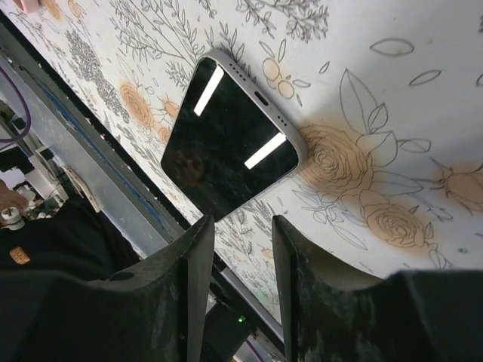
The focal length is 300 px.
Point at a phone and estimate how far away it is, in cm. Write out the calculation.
Location: (234, 145)
Edge pixels: (183, 100), (265, 188)
Apparent span = √((265 - 183)² + (188 - 100)²) = 120 px
Actual span ≈ 6.8 cm
Distance = focal length · actual span / apparent span = 300 · 6.8 / 120 = 17.0 cm
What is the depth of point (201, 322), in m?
0.117
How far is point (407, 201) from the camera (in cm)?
12.0
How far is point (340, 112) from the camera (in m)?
0.115
